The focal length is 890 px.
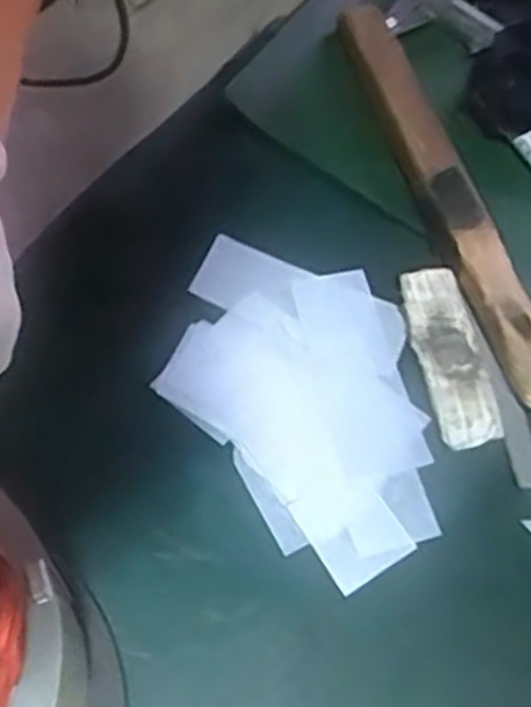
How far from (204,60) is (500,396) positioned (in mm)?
1217

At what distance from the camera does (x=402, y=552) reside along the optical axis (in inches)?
17.76

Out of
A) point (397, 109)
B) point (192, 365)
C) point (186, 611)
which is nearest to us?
point (186, 611)

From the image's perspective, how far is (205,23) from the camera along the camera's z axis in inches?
61.49

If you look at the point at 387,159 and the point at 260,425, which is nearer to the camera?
the point at 260,425

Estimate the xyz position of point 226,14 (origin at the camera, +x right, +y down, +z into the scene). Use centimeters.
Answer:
(-7.2, -60.6, 156.2)

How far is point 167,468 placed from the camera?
0.455 metres

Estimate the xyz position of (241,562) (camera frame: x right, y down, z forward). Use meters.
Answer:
(-0.013, 0.103, 0.443)

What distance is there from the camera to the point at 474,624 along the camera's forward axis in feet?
1.455

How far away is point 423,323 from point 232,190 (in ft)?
0.453

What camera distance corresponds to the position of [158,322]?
48.4cm

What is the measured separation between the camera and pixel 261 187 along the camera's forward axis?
529 millimetres

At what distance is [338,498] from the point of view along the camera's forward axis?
1.505ft

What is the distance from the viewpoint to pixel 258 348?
487 mm

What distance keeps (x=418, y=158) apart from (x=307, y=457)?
0.190 metres

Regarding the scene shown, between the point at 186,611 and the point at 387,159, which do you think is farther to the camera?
the point at 387,159

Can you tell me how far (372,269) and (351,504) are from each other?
136mm

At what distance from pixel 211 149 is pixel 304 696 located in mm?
311

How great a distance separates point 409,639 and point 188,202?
26.8 centimetres

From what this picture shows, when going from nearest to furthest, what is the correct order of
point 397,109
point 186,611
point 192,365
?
point 186,611
point 192,365
point 397,109

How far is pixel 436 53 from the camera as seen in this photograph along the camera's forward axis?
0.575 m

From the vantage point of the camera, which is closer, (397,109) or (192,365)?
(192,365)

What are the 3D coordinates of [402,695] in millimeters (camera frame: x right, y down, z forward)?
(63, 160, 425)
